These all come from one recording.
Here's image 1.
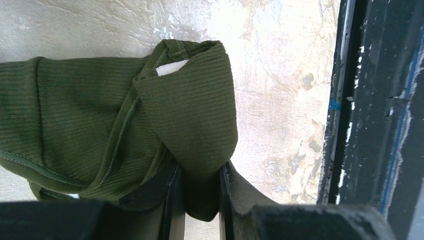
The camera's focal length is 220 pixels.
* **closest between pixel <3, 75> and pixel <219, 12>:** pixel <3, 75>
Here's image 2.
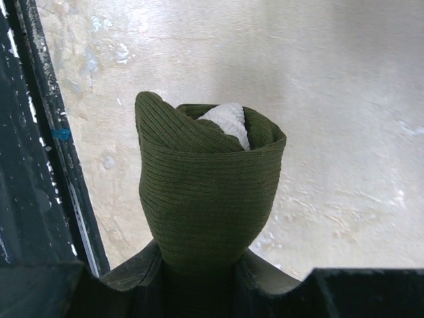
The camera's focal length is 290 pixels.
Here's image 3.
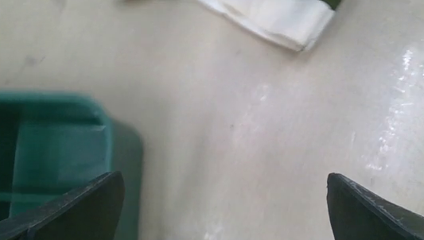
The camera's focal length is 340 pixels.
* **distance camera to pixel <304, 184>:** 27 centimetres
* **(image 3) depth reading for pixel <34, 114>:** 27 centimetres
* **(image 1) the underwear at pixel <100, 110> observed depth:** 13 centimetres
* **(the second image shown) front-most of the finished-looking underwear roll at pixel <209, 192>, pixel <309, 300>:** pixel <309, 300>
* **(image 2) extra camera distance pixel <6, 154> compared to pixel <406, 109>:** 4 centimetres
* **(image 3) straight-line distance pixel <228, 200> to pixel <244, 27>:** 14 centimetres
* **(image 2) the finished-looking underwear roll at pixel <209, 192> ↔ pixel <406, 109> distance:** 15 centimetres
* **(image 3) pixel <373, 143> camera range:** 26 centimetres
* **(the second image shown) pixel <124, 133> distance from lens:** 20 centimetres
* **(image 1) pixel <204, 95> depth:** 11 centimetres
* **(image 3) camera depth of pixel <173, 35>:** 30 centimetres
